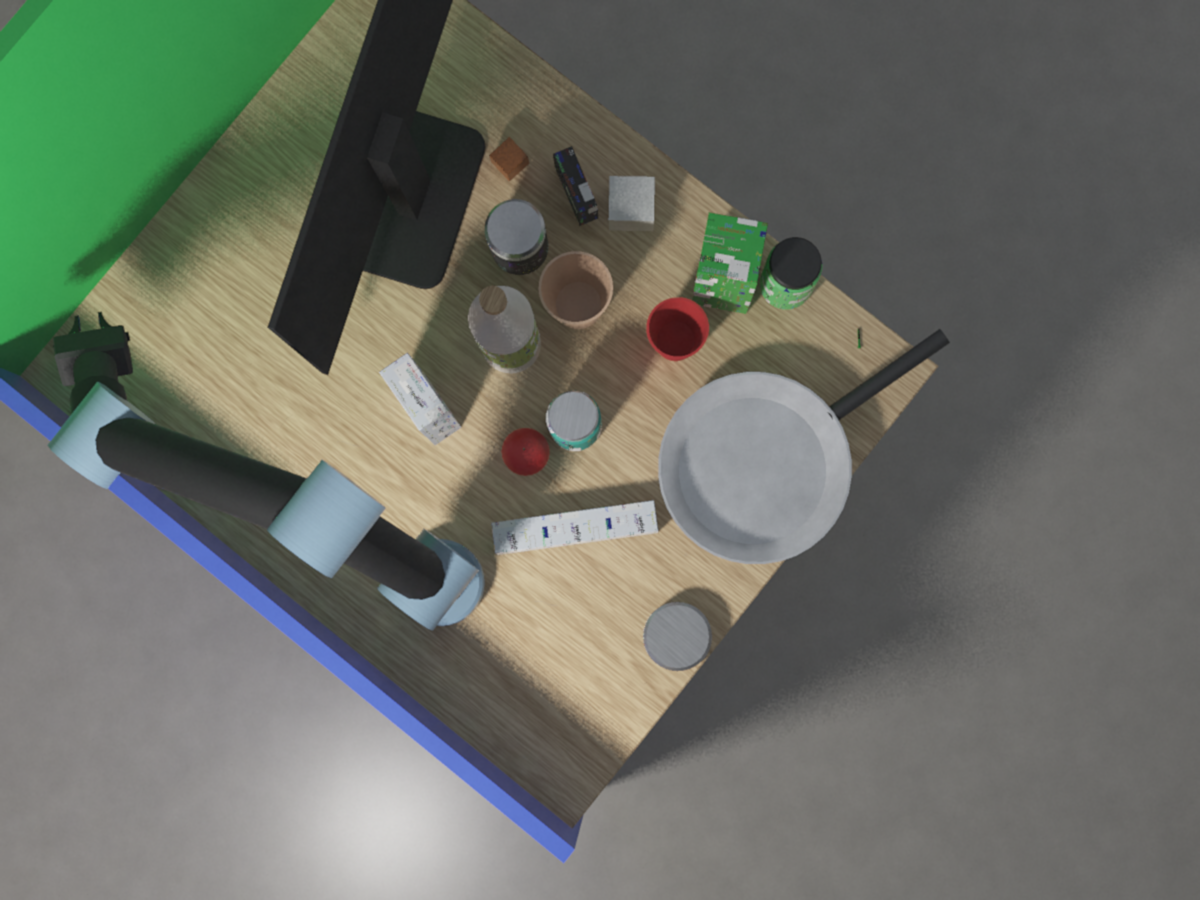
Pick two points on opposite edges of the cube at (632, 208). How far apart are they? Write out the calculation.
Actual size ≈ 6.6 cm
Opposite edges: (632, 177), (632, 230)
Size in the image = 230 - 177 = 53 px
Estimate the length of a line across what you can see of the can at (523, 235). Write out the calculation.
Actual size ≈ 7.2 cm
Opposite edges: (488, 244), (545, 230)
Size in the image = √((545 - 488)² + (244 - 230)²) = 59 px
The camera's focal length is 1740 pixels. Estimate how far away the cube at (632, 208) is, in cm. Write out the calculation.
Depth = focal length × actual size / size in the image = 1740 × 6.6 / 53 = 216.7 cm
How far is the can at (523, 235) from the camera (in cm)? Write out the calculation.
Depth = focal length × actual size / size in the image = 1740 × 7.2 / 59 = 212.3 cm
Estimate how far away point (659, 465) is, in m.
2.158
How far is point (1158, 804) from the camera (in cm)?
280.7
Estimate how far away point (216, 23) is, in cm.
202.0
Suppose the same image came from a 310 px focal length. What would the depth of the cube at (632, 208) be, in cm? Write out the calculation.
Depth = focal length × actual size / size in the image = 310 × 6.6 / 53 = 38.6 cm
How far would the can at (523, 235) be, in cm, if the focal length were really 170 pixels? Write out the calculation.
Depth = focal length × actual size / size in the image = 170 × 7.2 / 59 = 20.7 cm
